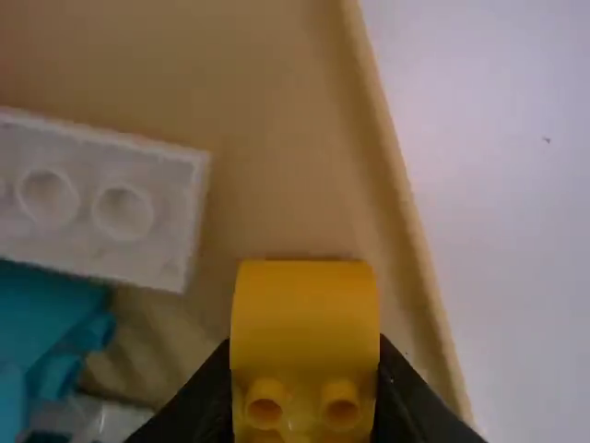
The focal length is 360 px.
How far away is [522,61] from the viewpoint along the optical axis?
0.083 metres

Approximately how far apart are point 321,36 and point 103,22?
0.158ft

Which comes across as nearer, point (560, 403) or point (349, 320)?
point (349, 320)

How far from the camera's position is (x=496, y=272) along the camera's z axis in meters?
0.101

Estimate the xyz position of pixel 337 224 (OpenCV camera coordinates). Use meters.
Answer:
(0.009, 0.000, 0.092)

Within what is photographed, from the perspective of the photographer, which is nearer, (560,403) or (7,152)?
(7,152)

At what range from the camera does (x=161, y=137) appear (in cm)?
8.6

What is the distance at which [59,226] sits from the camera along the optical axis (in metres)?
0.080

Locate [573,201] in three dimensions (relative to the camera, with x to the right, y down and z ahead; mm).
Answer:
(71, -6, 94)

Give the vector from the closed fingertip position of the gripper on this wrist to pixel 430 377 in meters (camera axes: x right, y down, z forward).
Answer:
(0.038, 0.011, 0.013)

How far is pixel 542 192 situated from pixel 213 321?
9.5 centimetres

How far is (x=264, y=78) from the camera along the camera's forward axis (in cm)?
8.2

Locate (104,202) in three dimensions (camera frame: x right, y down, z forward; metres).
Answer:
(-0.044, -0.005, 0.079)

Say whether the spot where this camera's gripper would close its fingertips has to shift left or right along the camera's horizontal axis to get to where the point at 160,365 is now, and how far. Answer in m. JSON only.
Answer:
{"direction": "left", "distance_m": 0.043}

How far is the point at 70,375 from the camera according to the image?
3.23 inches

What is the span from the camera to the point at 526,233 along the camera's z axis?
97 millimetres

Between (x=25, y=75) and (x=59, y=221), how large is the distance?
35 mm

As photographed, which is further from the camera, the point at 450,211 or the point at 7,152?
the point at 450,211

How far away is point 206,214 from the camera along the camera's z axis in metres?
0.092

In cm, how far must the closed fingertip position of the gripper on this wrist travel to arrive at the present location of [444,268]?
4.6

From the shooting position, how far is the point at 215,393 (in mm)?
66

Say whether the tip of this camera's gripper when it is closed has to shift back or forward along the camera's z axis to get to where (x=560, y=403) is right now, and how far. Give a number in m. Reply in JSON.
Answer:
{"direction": "forward", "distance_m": 0.020}

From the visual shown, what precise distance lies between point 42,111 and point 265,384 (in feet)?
0.268

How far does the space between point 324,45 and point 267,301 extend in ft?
0.188

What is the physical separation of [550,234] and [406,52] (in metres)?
0.062
